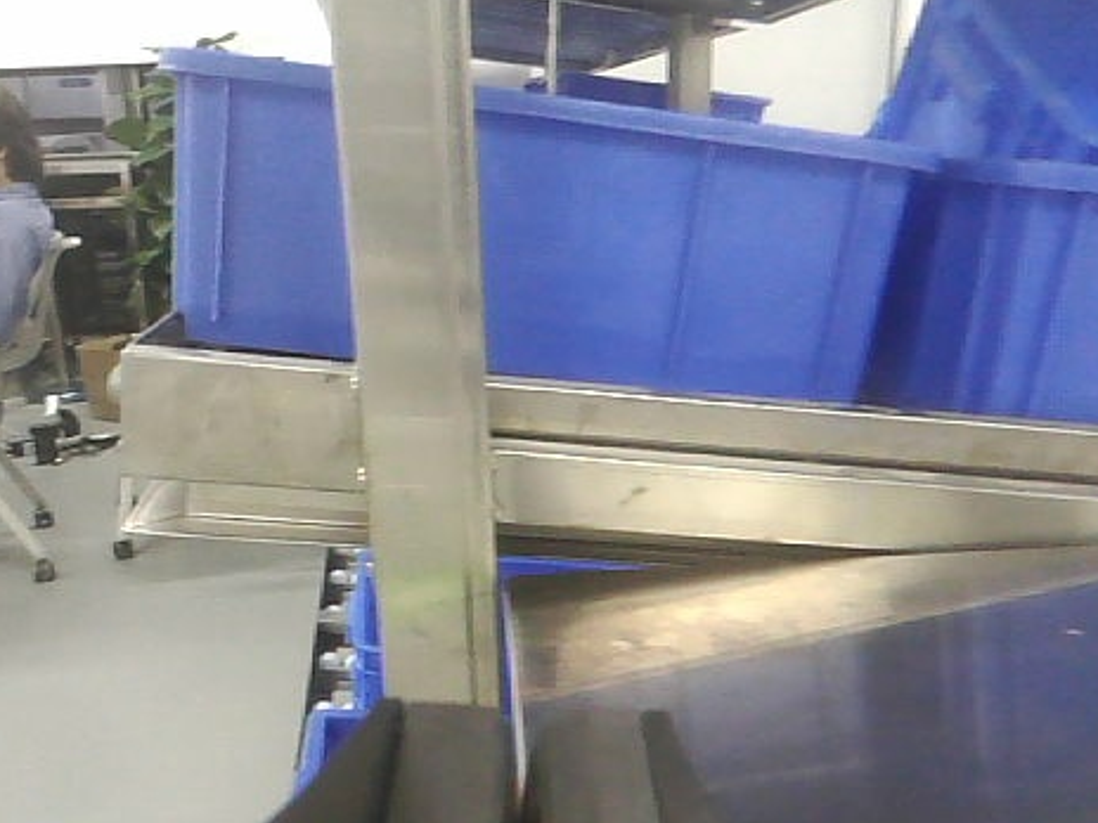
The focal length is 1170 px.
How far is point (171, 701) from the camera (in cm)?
224.8
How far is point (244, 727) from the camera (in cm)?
213.9
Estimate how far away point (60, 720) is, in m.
2.184
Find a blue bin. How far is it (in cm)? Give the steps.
Location: (1063, 289)
Edges: (1069, 419), (1090, 167)
Size in pixels = √((1090 - 1069)² + (419 - 167)²) = 253 px
Actual size ≈ 14.5 cm
Distance from the camera = focal length · actual size / size in pixels = 1170 · 14.5 / 253 = 67.1 cm
